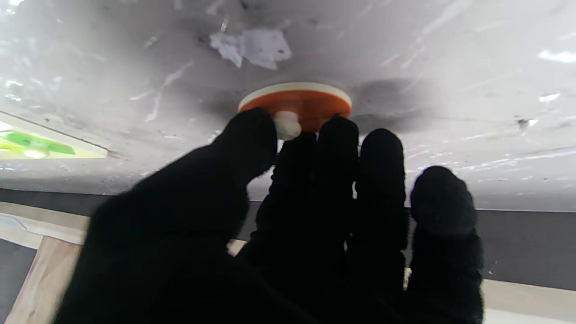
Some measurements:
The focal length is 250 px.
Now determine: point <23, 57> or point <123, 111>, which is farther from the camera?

Point <123, 111>.

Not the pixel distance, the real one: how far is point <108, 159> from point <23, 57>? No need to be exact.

173 mm.

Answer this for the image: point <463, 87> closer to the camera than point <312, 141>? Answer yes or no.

Yes.

